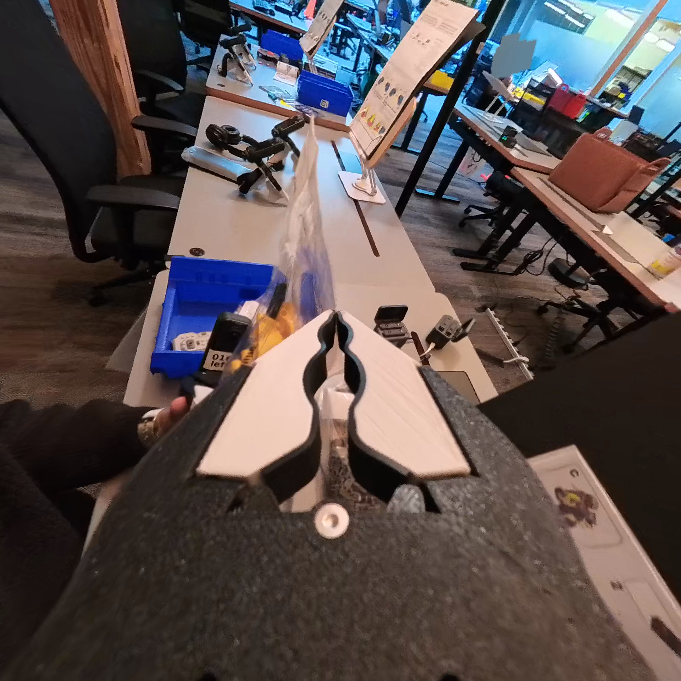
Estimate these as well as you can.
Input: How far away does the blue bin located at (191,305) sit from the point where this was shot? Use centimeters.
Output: The camera is separated from the blue bin located at (191,305) by 59.1 cm.
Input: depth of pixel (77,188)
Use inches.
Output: From the lens, pixel (77,188) is about 32.7 in away.
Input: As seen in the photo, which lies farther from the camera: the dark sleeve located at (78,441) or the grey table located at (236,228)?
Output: Of the dark sleeve located at (78,441) and the grey table located at (236,228), the more remote from the camera is the grey table.
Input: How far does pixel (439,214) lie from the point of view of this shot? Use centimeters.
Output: In camera coordinates, pixel (439,214) has a depth of 292.3 cm.
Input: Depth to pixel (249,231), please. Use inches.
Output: The range from the camera to pixel (249,231) is 32.5 in.
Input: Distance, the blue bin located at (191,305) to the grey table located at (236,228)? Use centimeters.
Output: The vector from the blue bin located at (191,305) to the grey table located at (236,228) has a length of 33.7 cm.
